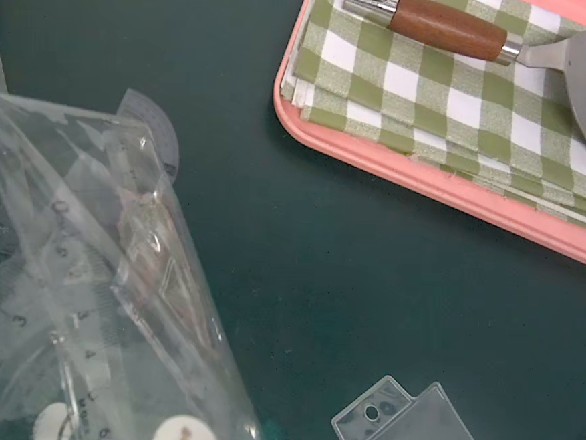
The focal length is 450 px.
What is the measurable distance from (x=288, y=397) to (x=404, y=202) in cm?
14.6

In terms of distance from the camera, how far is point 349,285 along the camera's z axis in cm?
28.6

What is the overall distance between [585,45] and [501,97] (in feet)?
0.23

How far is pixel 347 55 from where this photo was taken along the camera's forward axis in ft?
1.09

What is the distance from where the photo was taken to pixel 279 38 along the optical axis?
33.7cm

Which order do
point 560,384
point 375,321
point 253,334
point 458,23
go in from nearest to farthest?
point 253,334 → point 375,321 → point 560,384 → point 458,23

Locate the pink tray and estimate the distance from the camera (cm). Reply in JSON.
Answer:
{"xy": [468, 208], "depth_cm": 31.8}

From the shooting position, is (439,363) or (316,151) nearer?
(439,363)

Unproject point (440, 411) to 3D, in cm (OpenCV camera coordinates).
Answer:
(8.4, 10.5, 27.4)

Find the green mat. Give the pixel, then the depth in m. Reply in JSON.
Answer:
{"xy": [260, 31], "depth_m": 0.334}

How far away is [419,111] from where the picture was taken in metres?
0.34

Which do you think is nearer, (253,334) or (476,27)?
(253,334)

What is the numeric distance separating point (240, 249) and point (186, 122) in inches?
3.40

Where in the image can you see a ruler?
[83, 344]

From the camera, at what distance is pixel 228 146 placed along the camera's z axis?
11.54 inches

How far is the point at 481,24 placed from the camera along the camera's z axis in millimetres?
353

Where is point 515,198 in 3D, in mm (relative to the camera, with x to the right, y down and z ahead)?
(148, -12, 338)

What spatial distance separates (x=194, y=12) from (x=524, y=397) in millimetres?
319

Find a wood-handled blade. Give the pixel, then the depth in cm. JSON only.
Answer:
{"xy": [448, 27], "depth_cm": 34.5}

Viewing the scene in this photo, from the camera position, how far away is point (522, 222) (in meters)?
0.33

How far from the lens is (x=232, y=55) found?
319 millimetres

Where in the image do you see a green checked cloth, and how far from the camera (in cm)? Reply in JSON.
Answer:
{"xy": [468, 122], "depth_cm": 34.6}
